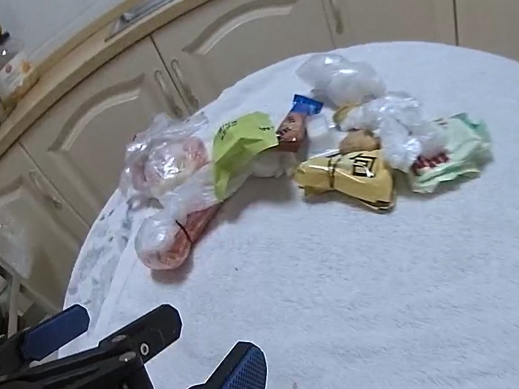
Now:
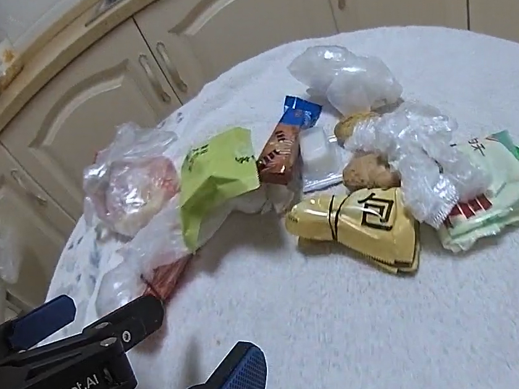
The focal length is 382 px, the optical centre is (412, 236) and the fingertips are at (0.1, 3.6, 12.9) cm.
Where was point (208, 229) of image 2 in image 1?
[234, 184]
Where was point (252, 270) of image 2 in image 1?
[266, 216]
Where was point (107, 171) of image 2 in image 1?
[147, 147]
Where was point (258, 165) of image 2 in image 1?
[276, 135]
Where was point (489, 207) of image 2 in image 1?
[447, 160]
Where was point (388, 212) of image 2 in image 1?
[371, 165]
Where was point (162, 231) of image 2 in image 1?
[196, 186]
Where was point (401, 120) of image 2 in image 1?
[381, 100]
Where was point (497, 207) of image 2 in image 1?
[453, 160]
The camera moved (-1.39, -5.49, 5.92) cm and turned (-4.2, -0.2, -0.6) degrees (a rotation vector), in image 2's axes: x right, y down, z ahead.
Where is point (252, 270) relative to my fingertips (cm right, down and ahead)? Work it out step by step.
Same point in image 1: (266, 216)
Lens distortion: significant, but it mostly cancels in the depth
Corrected for the turn = (266, 216) rotated by (4.2, 0.2, 0.6) degrees = (267, 186)
Disparity in y = 186 - 270 = -84 px
Pixels from centre = 186 - 236 = -50 px
Depth = (focal length * move down - pixels from centre * move ahead) / disparity = (382 * (-5.49) - (-50) * 5.92) / (-84) = (-2097.18 - (-296)) / (-84) = -1801.18 / (-84) = 21.4 cm
Right of the camera: about -9.6 cm
Down from the camera: about 2.0 cm
Offset = (right, down, depth) - fingertips = (-9.6, 2.0, 21.4) - (0.1, 3.6, 12.9) = (-9.7, -1.6, 8.5) cm
Would the fingertips close on that exact spot? no
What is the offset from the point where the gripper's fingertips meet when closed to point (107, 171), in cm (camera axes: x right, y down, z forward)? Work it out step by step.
Same point in image 1: (147, 147)
Lens distortion: too large to triangulate
Estimated depth: about 20.8 cm
Right of the camera: about -22.1 cm
Down from the camera: about -4.7 cm
Offset = (right, down, depth) - fingertips = (-22.1, -4.7, 20.8) - (0.1, 3.6, 12.9) = (-22.2, -8.3, 7.9) cm
Would the fingertips close on that exact spot? no
